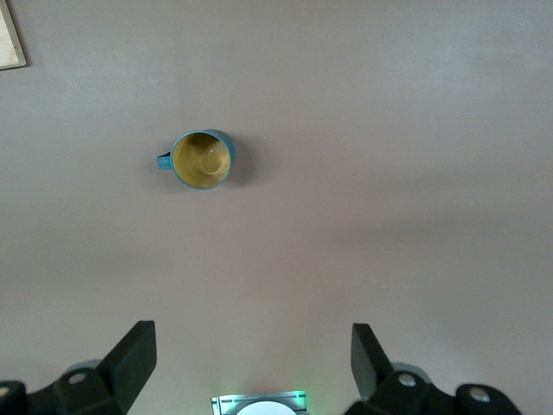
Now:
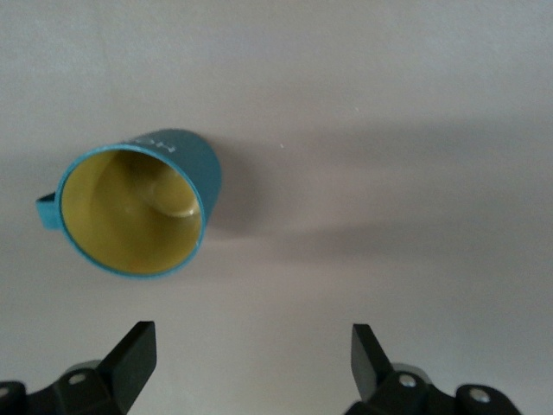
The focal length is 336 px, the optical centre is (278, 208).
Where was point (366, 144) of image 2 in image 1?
[307, 137]
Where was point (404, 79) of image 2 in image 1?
[323, 105]
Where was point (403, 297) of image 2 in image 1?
[333, 222]
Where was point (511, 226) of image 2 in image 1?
[387, 181]
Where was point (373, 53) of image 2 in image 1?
[307, 93]
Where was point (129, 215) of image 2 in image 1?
[190, 170]
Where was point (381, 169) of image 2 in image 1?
[315, 150]
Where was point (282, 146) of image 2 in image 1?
[265, 138]
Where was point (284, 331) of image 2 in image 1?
[268, 244]
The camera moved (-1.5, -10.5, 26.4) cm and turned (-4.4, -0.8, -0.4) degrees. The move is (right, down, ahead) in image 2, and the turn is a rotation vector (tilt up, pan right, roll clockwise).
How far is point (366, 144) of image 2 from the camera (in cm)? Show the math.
In image 1: (307, 137)
Lens distortion: small
Without the rotation = (307, 137) rotated by (4.4, 0.8, 0.4) degrees = (313, 110)
Shift in x = 313 - 366 = -53 px
Pixels from centre = 313 - 278 = 35 px
Depth = (focal length * move right - pixels from centre * move ahead) / shift = (336 * (-1.5) - 35 * 26.4) / (-53) = (-504 - 924) / (-53) = -1428 / (-53) = 26.9 cm
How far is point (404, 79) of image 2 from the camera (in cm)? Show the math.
In image 1: (323, 105)
Lens distortion: small
Without the rotation = (323, 105) rotated by (4.4, 0.8, 0.4) degrees = (330, 76)
Shift in x = 330 - 404 = -74 px
Pixels from centre = 330 - 278 = 52 px
Depth = (focal length * move right - pixels from centre * move ahead) / shift = (336 * (-1.5) - 52 * 26.4) / (-74) = (-504 - 1372.8) / (-74) = -1876.8 / (-74) = 25.4 cm
